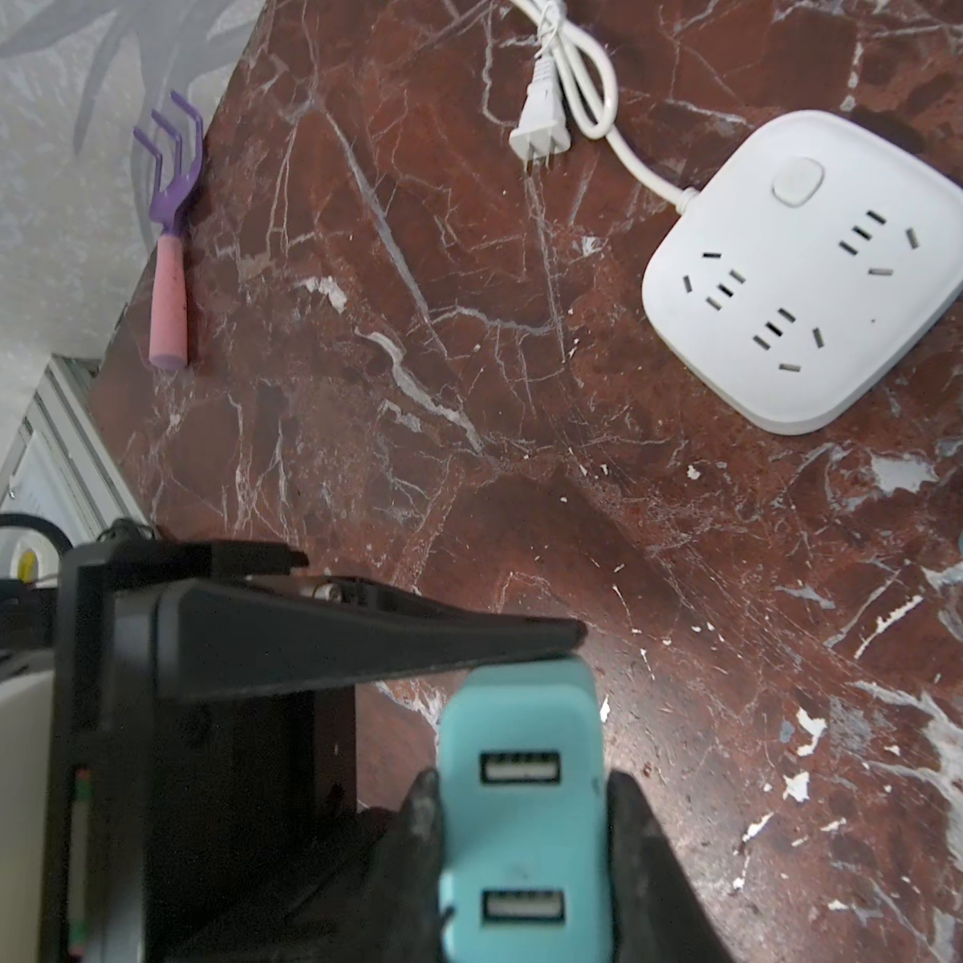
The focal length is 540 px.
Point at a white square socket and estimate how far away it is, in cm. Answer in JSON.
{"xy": [814, 262], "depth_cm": 20.6}
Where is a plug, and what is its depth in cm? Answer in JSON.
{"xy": [541, 135], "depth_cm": 28.7}
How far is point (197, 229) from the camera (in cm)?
45.3
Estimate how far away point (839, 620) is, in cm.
21.9
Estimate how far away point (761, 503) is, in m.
0.236
